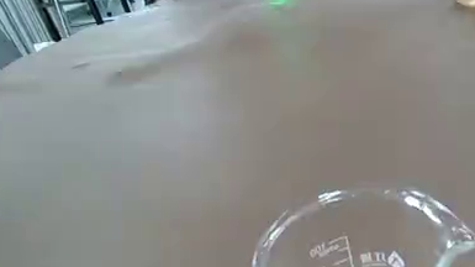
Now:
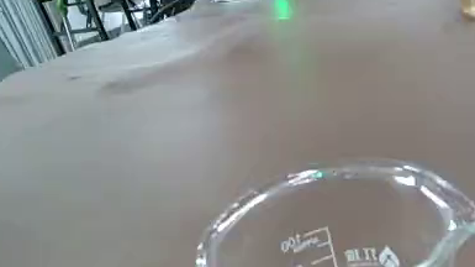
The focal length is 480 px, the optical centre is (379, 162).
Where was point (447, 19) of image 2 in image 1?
[442, 5]
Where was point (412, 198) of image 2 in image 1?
[417, 217]
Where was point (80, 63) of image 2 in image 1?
[83, 47]
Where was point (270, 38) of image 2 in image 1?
[270, 25]
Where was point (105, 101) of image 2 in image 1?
[114, 91]
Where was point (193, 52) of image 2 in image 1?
[194, 38]
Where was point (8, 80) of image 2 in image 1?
[13, 65]
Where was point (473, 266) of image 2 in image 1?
[464, 259]
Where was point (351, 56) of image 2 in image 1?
[350, 47]
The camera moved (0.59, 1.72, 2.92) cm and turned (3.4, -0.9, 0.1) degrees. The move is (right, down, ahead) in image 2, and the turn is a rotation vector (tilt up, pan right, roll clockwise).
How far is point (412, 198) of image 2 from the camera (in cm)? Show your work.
Match in image 1: (417, 217)
Lens distortion: small
With the camera's turn undone = (417, 217) rotated by (-3.4, 0.9, -0.1) degrees = (425, 246)
Parallax in y = 246 - 198 = 48 px
Pixels from centre = 246 - 162 = 84 px
Depth = (focal length × move down - pixels from centre × move ahead) / parallax = (480 × 1.72 - 84 × 2.92) / 48 = (825.6 - 245.28) / 48 = 580.32 / 48 = 12.1 cm
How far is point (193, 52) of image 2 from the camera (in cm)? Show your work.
Match in image 1: (194, 38)
Lens distortion: small
With the camera's turn undone = (194, 38) rotated by (-3.4, 0.9, -0.1) degrees = (205, 69)
Parallax in y = 69 - 52 = 17 px
Pixels from centre = 69 - 162 = -93 px
Depth = (focal length × move down - pixels from centre × move ahead) / parallax = (480 × 1.72 - (-93) × 2.92) / 17 = (825.6 - (-271.56)) / 17 = 1097.16 / 17 = 64.5 cm
